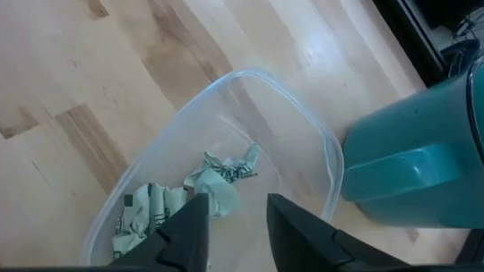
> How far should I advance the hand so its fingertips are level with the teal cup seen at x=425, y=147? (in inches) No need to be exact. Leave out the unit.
2
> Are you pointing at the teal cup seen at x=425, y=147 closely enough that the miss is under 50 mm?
no
